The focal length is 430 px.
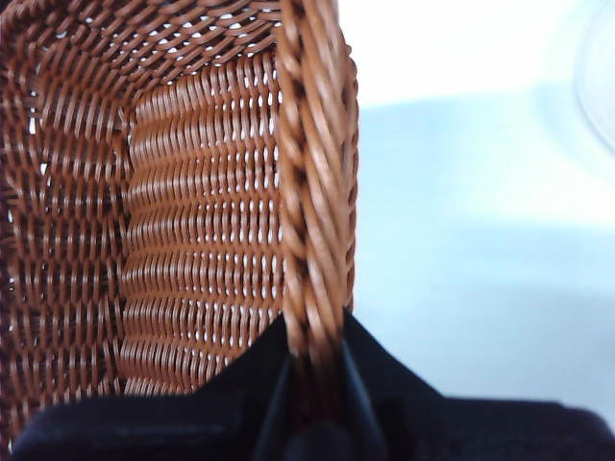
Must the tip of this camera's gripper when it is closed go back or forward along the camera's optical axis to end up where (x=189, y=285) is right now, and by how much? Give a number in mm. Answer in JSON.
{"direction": "forward", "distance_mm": 123}

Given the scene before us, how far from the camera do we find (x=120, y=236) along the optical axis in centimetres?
27.6

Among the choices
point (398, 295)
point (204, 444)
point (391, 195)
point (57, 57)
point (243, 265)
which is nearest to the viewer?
point (204, 444)

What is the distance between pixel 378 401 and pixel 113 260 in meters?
0.233

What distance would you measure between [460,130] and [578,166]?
0.087m

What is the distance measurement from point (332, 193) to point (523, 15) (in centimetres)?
33.1

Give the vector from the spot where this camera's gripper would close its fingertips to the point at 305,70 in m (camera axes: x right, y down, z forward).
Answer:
(-0.004, -0.075, 0.002)

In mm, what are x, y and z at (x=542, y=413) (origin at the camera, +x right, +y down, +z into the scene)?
(33, 27, 63)

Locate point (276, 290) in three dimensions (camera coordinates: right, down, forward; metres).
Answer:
(-0.019, 0.030, 0.212)

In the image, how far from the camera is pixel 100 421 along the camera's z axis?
0.202ft

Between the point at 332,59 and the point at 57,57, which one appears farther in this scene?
the point at 57,57

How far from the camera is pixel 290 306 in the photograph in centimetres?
12.5

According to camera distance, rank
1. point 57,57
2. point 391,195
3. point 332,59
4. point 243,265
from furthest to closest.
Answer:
point 391,195, point 57,57, point 243,265, point 332,59

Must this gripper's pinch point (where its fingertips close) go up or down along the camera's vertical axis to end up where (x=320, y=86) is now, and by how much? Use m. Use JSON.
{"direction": "up", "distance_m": 0.070}

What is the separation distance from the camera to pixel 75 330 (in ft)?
0.861

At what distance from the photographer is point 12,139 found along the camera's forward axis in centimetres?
24.6

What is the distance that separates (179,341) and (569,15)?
37.4 cm

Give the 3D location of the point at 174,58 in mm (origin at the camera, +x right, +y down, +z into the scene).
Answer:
(-78, -95, 242)

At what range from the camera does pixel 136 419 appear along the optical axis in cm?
6.6

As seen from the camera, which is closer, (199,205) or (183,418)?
(183,418)

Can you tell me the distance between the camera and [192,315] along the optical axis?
0.800 ft

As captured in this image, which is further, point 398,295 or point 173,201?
point 398,295

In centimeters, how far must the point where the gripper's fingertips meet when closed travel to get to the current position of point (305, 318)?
0.6

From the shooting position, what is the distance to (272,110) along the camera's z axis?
0.222 meters

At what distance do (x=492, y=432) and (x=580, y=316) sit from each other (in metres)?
0.236

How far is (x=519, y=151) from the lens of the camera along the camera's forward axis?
316 millimetres

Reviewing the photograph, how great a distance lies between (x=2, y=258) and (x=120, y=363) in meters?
0.091
